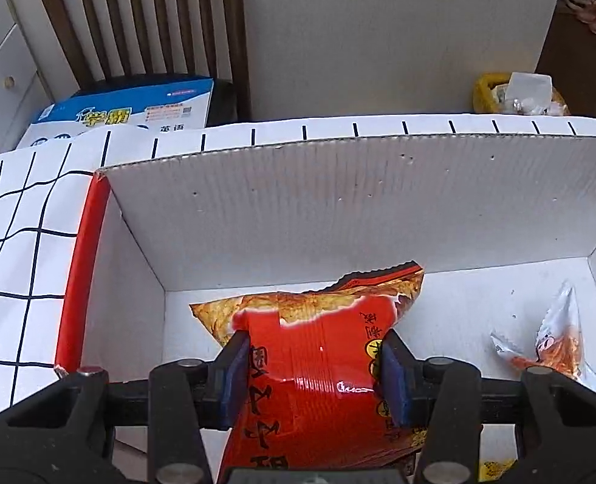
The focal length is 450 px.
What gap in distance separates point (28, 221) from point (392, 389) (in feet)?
0.905

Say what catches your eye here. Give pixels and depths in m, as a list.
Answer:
- wooden chair (149,4): 0.796 m

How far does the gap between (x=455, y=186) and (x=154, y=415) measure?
0.163 metres

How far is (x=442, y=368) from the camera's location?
0.328ft

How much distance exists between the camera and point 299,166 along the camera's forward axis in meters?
0.181

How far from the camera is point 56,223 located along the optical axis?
11.00 inches

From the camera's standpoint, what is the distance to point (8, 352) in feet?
0.773

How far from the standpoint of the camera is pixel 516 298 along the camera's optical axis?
0.792ft

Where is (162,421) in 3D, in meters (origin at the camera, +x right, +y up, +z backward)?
(-0.025, -0.033, -0.076)

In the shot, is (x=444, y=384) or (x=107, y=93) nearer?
(x=444, y=384)

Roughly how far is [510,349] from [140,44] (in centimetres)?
91.0

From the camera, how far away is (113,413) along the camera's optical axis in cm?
8.8

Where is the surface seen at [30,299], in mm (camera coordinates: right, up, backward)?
(-173, -38, -256)

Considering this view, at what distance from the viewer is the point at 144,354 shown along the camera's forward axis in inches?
8.03

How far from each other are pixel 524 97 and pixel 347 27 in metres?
0.464

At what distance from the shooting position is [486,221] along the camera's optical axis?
21.6 centimetres

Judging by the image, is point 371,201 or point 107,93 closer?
point 371,201

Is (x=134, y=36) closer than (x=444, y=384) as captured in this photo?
No
